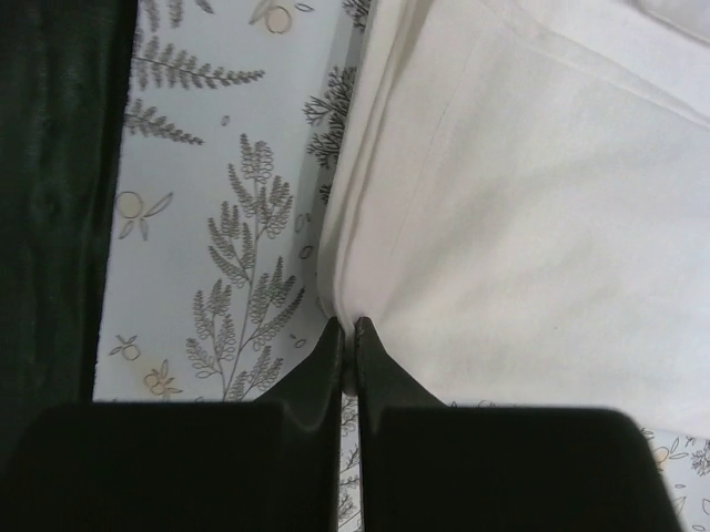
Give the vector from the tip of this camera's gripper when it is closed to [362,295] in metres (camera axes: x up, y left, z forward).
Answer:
(0.011, -0.004, 0.003)

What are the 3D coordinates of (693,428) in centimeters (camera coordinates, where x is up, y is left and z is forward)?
(-7.2, -15.4, 19.6)

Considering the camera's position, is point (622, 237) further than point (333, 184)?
Yes

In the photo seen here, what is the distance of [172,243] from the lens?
0.470ft

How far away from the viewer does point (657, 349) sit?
0.180 m

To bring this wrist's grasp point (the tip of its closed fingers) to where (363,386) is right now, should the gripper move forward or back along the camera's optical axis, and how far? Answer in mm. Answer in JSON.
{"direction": "back", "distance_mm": 60}

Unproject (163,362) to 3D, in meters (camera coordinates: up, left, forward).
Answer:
(-0.033, 0.068, 0.155)

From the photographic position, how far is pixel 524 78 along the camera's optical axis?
5.58 inches

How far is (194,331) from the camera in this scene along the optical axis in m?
0.153

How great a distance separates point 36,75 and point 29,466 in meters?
0.135

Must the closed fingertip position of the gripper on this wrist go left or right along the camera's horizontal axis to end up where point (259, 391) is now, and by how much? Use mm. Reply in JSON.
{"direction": "left", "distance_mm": 35}

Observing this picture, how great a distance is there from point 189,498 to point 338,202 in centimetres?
12.1

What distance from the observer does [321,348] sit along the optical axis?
11.2cm

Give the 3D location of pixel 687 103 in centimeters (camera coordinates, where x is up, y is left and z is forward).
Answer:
(5.9, -11.7, 15.2)

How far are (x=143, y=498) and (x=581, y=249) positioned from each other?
16.8cm

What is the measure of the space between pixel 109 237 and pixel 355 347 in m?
0.088

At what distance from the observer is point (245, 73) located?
0.132 m

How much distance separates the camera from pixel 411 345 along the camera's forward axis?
160mm

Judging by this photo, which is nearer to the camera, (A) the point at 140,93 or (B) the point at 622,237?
(A) the point at 140,93

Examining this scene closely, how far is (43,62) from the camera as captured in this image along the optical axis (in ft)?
0.405

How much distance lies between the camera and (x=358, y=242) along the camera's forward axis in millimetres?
148

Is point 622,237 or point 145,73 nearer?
point 145,73

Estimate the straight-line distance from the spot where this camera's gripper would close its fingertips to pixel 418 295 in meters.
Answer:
0.027

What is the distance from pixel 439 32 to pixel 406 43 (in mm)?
11
